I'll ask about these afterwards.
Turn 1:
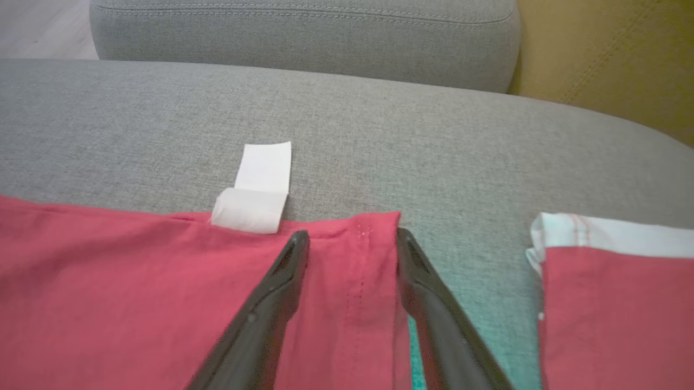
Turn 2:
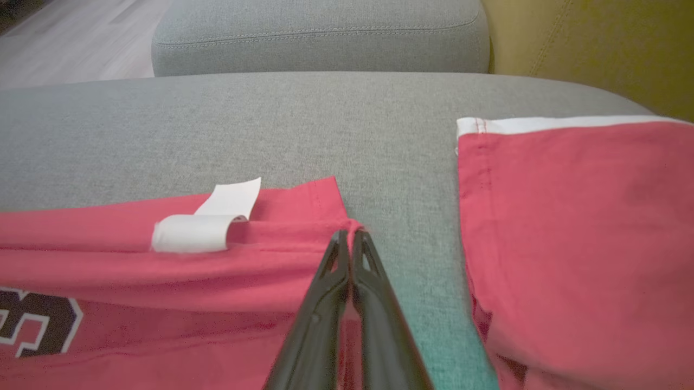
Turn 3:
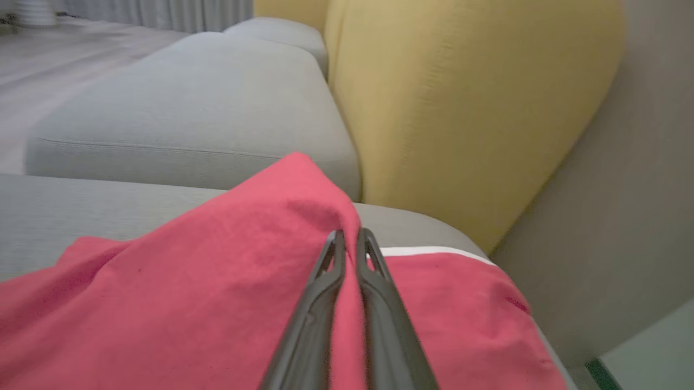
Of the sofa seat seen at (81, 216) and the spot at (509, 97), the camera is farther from the spot at (509, 97).
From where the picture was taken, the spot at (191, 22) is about 2.769 m away.
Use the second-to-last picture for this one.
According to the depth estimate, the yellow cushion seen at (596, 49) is 0.296 m from the camera.
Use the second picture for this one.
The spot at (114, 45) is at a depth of 1.144 m.
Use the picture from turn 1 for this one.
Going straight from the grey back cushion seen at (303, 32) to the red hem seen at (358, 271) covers 0.296 m.
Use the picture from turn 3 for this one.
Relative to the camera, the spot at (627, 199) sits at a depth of 0.366 m.
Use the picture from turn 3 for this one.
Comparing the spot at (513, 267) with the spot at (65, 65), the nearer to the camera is the spot at (513, 267).
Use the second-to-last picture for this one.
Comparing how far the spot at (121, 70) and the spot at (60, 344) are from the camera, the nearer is the spot at (60, 344).
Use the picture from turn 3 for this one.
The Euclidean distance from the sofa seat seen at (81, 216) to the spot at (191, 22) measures 3.587 m.
